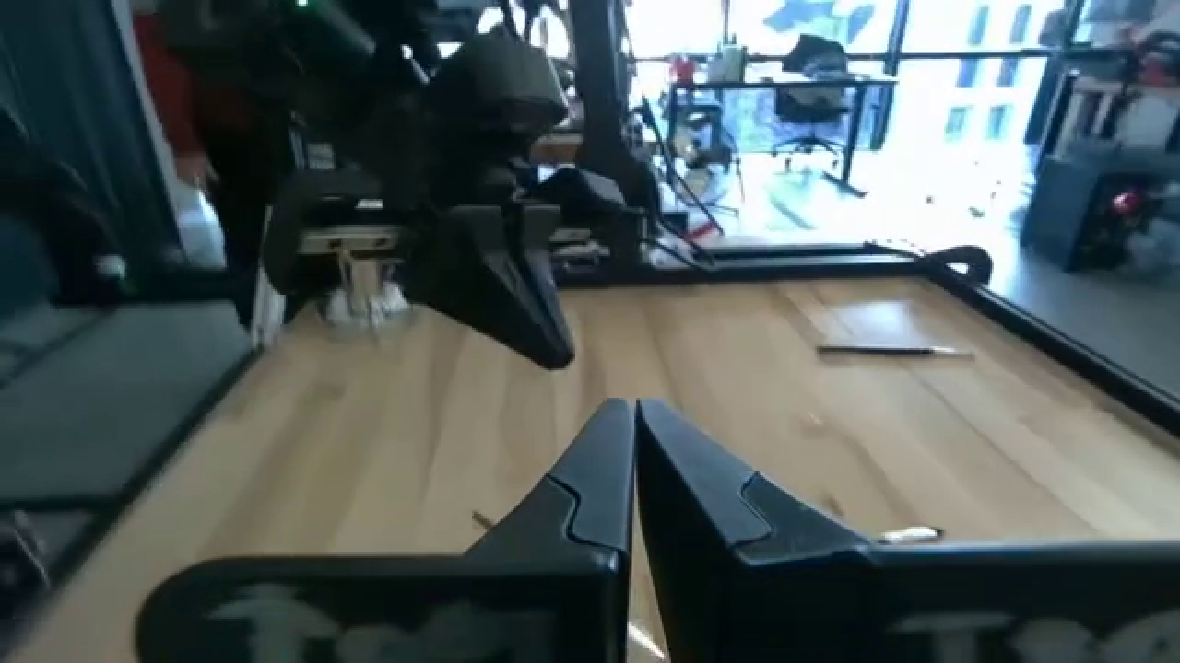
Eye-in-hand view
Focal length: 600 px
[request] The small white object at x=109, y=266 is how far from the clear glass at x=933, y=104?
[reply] The distance is about 4.803 meters.
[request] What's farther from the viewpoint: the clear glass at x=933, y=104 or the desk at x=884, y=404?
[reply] The clear glass is farther.
